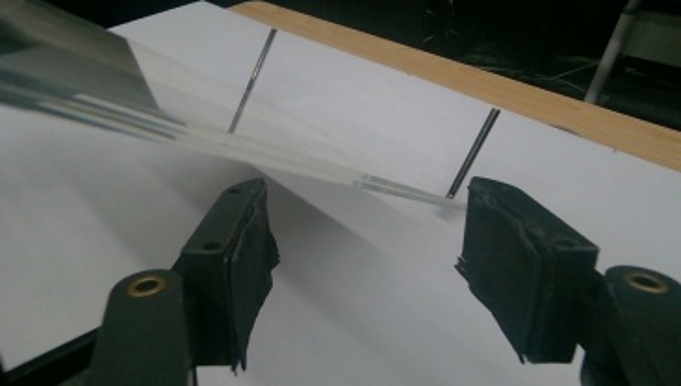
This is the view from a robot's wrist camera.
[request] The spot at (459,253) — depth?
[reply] About 250 mm.
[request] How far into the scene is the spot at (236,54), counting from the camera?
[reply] About 468 mm.
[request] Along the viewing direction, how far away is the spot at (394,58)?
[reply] About 501 mm.
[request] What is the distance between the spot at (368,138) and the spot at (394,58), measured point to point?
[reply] About 207 mm.
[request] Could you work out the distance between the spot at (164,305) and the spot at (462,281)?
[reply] About 202 mm.
